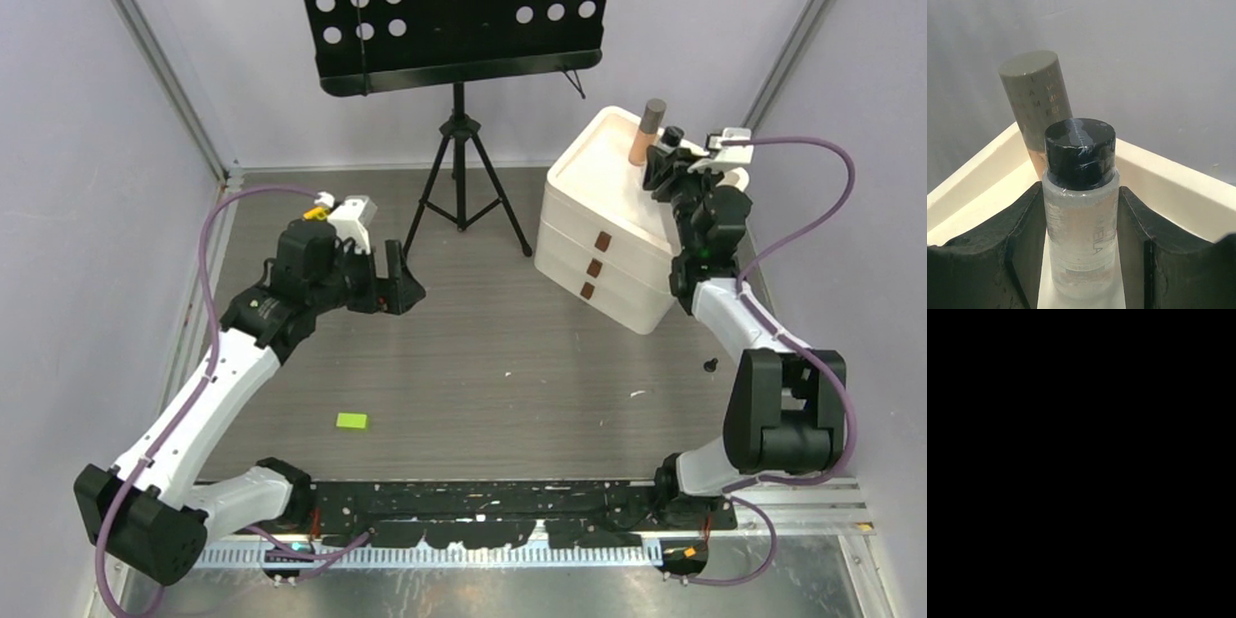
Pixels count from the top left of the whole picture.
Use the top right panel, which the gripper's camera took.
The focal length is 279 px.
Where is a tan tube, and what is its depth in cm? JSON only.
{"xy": [1035, 96], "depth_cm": 13.4}
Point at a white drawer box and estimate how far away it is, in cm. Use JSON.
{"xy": [1194, 189], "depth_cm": 16.2}
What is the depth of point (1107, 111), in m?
0.451
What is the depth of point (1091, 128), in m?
0.116
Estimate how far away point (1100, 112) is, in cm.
45.3
